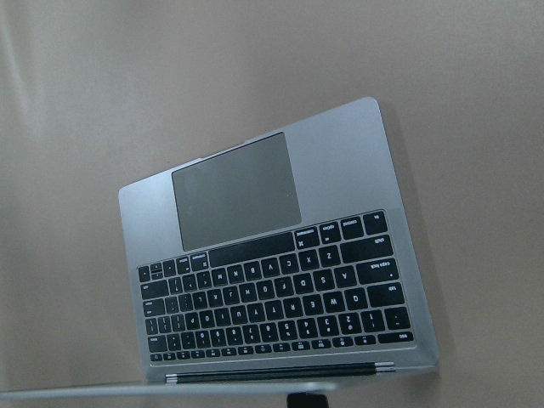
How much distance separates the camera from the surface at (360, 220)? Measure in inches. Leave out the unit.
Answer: 12.4
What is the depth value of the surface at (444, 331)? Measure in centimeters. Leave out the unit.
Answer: 29.2
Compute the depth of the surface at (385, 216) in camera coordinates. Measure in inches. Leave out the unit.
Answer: 12.1
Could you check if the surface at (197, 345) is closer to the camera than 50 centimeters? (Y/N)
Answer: Y
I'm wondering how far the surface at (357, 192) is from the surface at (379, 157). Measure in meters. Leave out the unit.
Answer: 0.033
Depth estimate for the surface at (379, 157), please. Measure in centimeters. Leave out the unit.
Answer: 31.2
